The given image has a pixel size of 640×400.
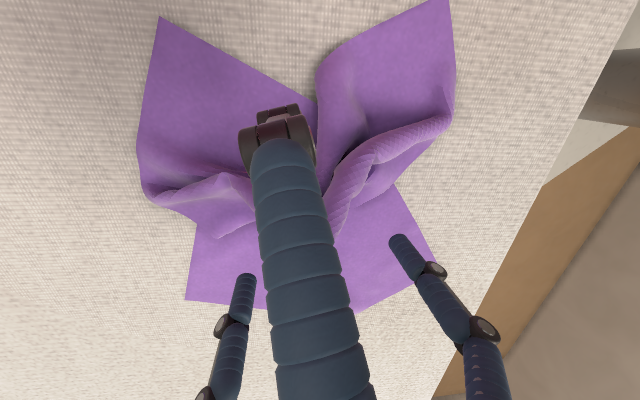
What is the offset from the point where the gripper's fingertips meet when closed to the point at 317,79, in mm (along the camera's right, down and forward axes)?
(4, -110, 8)

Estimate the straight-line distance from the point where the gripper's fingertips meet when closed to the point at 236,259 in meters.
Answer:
0.13

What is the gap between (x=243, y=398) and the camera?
15.63 inches

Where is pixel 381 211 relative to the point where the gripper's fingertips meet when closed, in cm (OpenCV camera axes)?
(7.2, -0.5, 8.2)

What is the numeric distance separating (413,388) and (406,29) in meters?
0.58

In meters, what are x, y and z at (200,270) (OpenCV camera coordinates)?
(-0.132, 0.078, 0.262)

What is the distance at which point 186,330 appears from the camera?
12.01 inches

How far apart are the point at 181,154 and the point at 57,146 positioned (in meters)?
0.10

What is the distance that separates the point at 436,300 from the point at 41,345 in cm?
44.4

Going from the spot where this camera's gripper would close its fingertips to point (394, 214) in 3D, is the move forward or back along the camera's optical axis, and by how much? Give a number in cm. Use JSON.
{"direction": "forward", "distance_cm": 8.6}

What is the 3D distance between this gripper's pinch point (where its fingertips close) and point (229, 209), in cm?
9.7

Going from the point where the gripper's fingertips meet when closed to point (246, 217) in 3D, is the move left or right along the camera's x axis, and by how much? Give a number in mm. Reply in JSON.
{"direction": "left", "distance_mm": 65}

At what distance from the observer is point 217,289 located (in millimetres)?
279

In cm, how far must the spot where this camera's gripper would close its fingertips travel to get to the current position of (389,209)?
11.5

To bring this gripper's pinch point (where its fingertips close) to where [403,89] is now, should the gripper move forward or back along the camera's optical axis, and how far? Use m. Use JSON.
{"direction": "forward", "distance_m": 0.027}

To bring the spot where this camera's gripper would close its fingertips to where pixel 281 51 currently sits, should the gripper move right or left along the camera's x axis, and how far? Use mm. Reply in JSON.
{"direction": "left", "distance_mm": 24}

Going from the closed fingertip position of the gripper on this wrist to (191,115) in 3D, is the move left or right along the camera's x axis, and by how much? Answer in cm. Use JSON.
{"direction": "left", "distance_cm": 9.8}

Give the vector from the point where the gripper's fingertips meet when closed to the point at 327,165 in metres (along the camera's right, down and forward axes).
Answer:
(0.011, -0.045, 0.014)

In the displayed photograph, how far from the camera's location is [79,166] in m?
0.20

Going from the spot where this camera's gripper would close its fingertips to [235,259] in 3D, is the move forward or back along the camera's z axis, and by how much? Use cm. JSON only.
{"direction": "forward", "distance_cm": 8.7}
